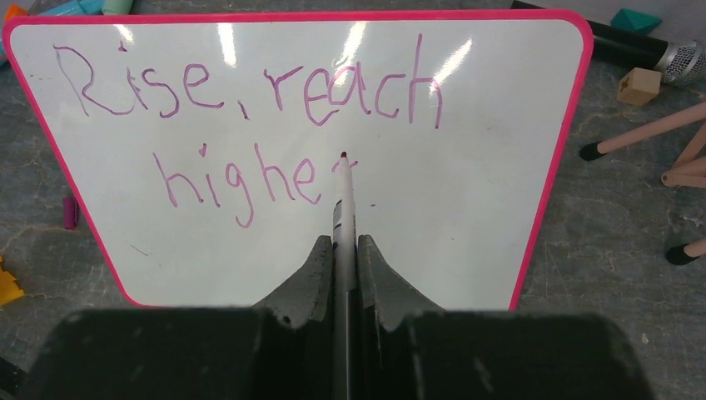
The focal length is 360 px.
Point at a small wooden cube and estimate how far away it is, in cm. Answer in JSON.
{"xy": [639, 86], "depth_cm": 42.4}
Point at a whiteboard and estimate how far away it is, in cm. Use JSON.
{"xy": [466, 167], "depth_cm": 27.5}
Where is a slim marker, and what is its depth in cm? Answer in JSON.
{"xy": [343, 192], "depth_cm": 16.6}
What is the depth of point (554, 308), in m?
0.39
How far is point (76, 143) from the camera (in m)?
0.31
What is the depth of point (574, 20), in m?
0.22
